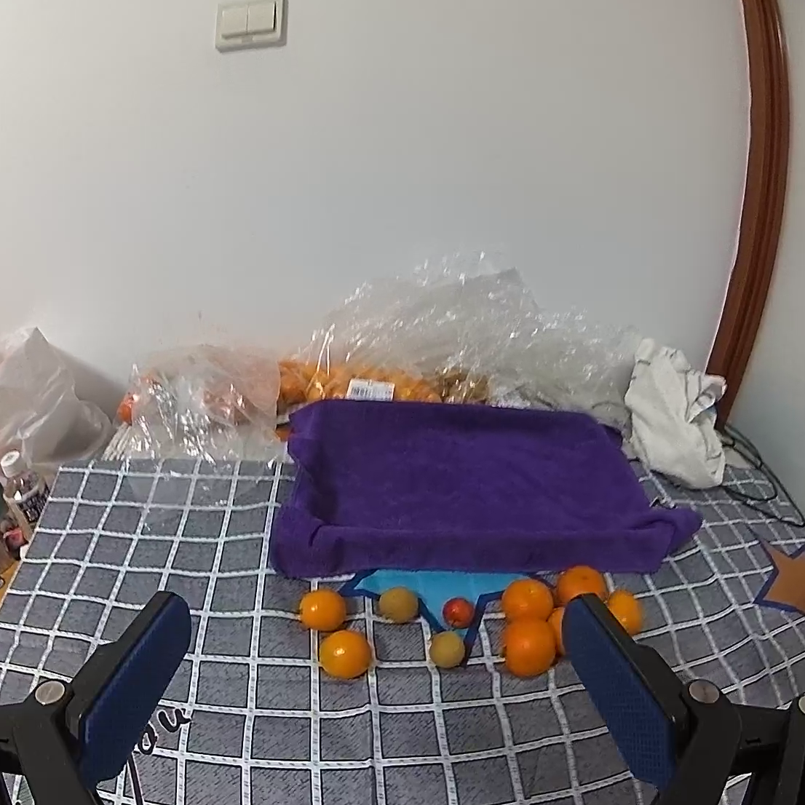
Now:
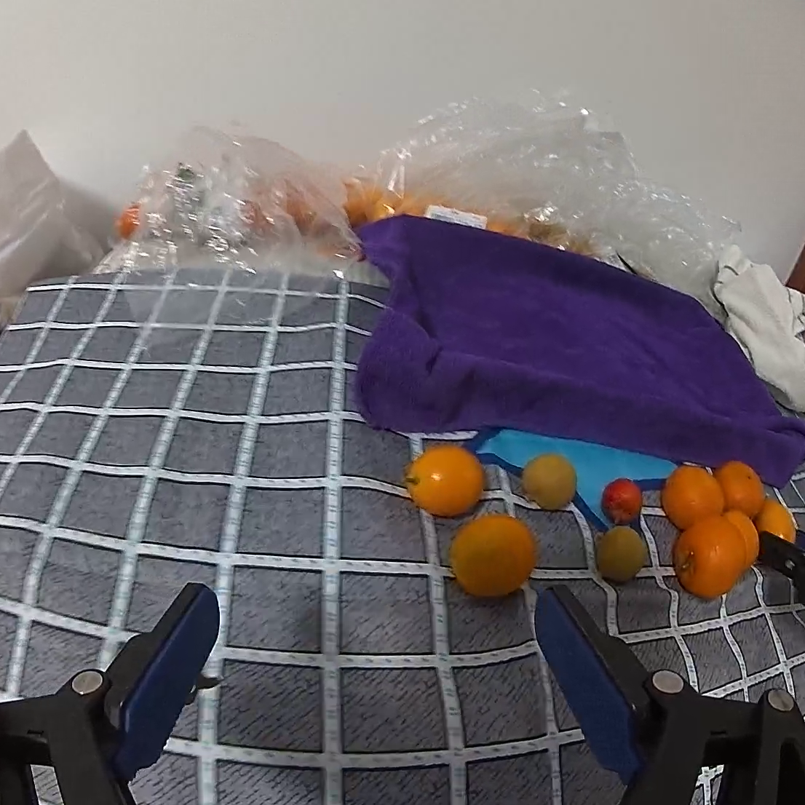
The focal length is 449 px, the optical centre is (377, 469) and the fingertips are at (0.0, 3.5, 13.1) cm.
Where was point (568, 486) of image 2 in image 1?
[413, 607]
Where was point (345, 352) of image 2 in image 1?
[272, 524]
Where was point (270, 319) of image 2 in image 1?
[227, 500]
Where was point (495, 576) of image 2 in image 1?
[344, 667]
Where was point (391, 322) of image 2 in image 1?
[285, 512]
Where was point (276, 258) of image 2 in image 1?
[232, 446]
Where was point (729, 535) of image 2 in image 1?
[540, 632]
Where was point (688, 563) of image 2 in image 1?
[505, 654]
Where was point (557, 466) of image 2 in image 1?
[404, 595]
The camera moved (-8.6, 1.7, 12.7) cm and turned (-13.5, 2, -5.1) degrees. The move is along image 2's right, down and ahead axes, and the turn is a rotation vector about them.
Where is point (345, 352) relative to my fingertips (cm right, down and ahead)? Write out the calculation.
Same point in image 1: (272, 524)
Lens distortion: small
Corrected for the turn = (272, 524) rotated by (13.5, -2, 5.1) degrees = (255, 407)
Disparity in x = 255 - 345 = -90 px
Pixels from centre = 255 - 377 = -122 px
Depth = (focal length * move right - pixels from centre * move ahead) / disparity = (449 * (-8.6) - (-122) * 12.7) / (-90) = (-3861.4 - (-1549.4)) / (-90) = -2312 / (-90) = 25.7 cm
Right of the camera = (x - centre x) * depth / focal length = (345 - 377) * 25.7 / 449 = -1.8 cm
Down from the camera = (y - centre y) * depth / focal length = (352 - 469) * 25.7 / 449 = -6.7 cm
Offset = (right, down, depth) - fingertips = (-1.8, -6.7, 25.7) - (0.0, 3.5, 13.1) = (-1.8, -10.2, 12.6) cm
Between the fingers? no
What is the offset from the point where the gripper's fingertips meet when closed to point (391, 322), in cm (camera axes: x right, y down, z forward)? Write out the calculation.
Same point in image 1: (285, 512)
Lens distortion: small
Corrected for the turn = (285, 512) rotated by (13.5, -2, 5.1) degrees = (269, 396)
Disparity in x = 269 - 391 = -122 px
Pixels from centre = 269 - 377 = -108 px
Depth = (focal length * move right - pixels from centre * move ahead) / disparity = (449 * (-8.6) - (-108) * 12.7) / (-122) = (-3861.4 - (-1371.6)) / (-122) = -2489.8 / (-122) = 20.4 cm
Right of the camera ~ 0.7 cm
Down from the camera ~ -6.9 cm
Offset = (right, down, depth) - fingertips = (0.7, -6.9, 20.4) - (0.0, 3.5, 13.1) = (0.7, -10.4, 7.3) cm
Between the fingers? no
